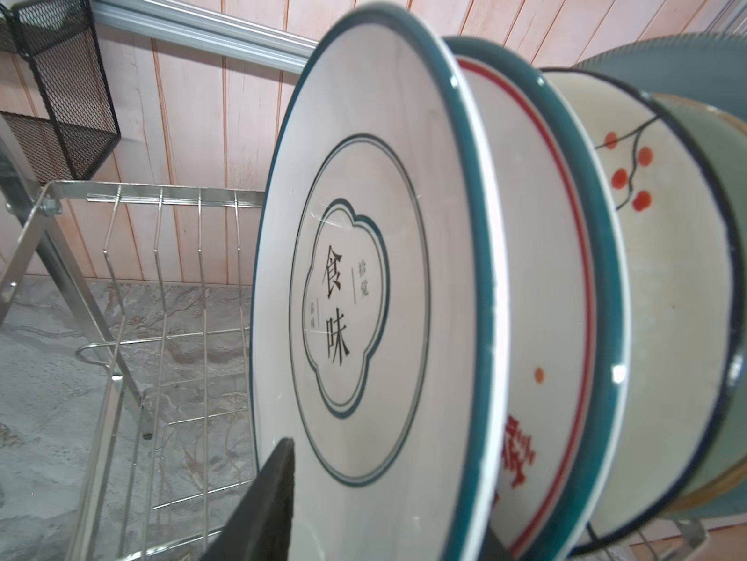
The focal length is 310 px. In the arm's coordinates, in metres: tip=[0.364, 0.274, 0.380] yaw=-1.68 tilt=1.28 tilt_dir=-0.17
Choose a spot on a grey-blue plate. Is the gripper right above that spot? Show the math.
Grey-blue plate: at (695, 74)
Spot straight below the gripper: below the image
Gap right in the image ≈ 0.135 m
Gap up in the image ≈ 0.123 m
Image right, in the arm's axes = (cos(yaw), sin(yaw)) = (cos(-1.68), sin(-1.68)) = (-0.109, -0.994)
Image up, in the arm's axes = (-sin(yaw), cos(yaw)) = (0.994, -0.109)
Move = gap right × image right + gap up × image up = 0.135 × (-0.109, -0.994) + 0.123 × (0.994, -0.109) = (0.108, -0.148) m
New position = tip + move = (0.364, 0.274) + (0.108, -0.148) = (0.472, 0.126) m
Distance to move = √(0.108² + (-0.148)²) = 0.183 m
Lined up (within 0.02 m)? 0.183 ≥ 0.02, so no
